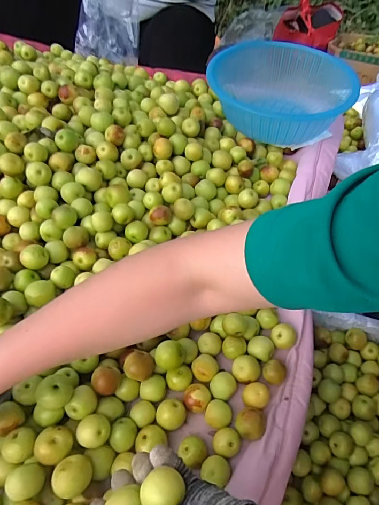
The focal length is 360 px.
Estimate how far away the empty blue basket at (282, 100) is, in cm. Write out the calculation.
Endpoints: (208, 86), (360, 86)
Real span ≈ 29.7 cm
Span in the image = 360 − 208 = 152 px
Depth = focal length × real span / span in the image = 360 × 29.7 / 152 = 70.3 cm
